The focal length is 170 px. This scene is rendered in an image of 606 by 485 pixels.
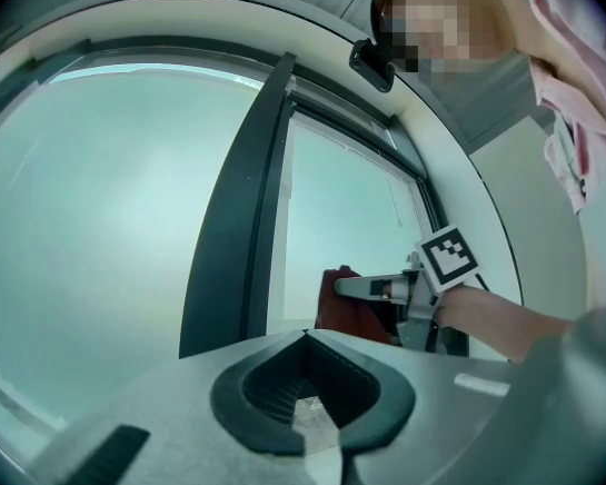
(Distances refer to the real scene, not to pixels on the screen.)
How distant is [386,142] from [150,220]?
0.921 meters

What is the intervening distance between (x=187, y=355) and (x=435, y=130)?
1.512 m

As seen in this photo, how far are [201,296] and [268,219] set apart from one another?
6.95 inches

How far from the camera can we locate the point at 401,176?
2.611ft

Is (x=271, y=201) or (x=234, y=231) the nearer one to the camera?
(x=234, y=231)

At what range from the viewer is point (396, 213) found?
69.4 centimetres

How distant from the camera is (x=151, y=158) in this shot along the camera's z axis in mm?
302

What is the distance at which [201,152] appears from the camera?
14.49 inches

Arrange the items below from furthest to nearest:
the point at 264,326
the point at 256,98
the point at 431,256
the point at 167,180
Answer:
1. the point at 256,98
2. the point at 167,180
3. the point at 264,326
4. the point at 431,256

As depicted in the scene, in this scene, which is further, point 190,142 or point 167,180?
point 190,142

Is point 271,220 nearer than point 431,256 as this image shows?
No

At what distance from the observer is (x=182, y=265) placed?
27.4 cm

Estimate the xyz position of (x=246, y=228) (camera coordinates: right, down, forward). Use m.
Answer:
(-0.088, -0.022, 0.254)

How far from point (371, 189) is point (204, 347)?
2.415ft

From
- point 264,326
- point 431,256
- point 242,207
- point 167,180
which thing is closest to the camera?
point 431,256

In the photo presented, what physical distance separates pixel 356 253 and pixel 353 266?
4.8 cm

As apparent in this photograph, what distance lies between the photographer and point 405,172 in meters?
0.768

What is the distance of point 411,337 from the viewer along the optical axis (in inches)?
6.82

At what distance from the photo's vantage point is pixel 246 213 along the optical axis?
26.3cm

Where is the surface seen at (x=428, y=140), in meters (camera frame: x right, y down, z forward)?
(0.831, -0.680, 0.876)

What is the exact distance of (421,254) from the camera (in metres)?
0.170

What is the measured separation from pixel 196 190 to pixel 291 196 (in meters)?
0.247

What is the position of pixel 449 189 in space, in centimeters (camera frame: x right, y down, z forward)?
(80.4, -29.7, 73.9)
